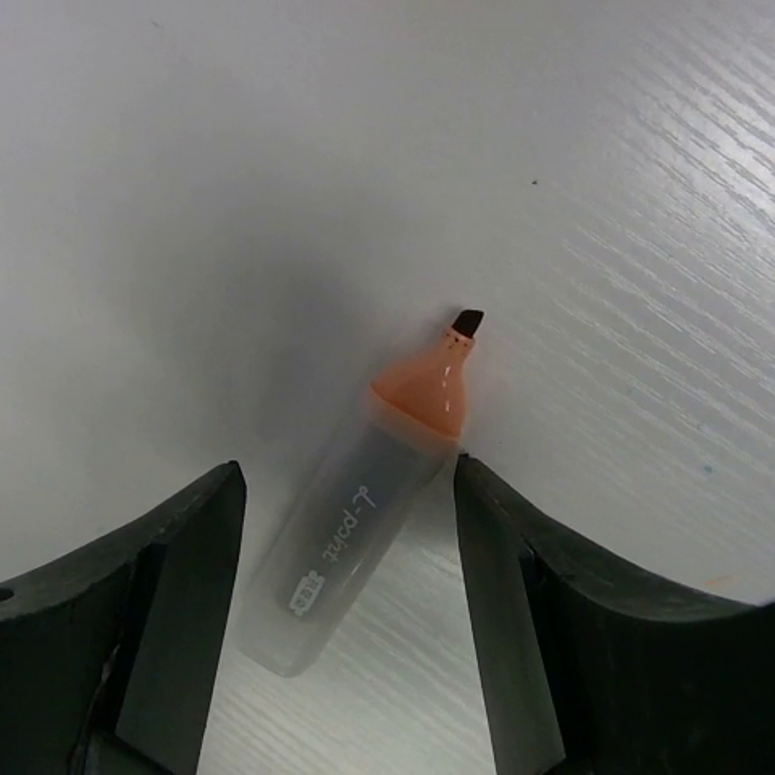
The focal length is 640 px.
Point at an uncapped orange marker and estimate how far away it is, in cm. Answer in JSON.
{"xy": [354, 541], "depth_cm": 14.9}
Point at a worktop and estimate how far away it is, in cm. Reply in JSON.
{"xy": [96, 194], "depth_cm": 14.8}
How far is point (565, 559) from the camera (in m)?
0.087
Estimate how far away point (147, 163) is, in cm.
14.4
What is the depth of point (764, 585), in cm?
14.2
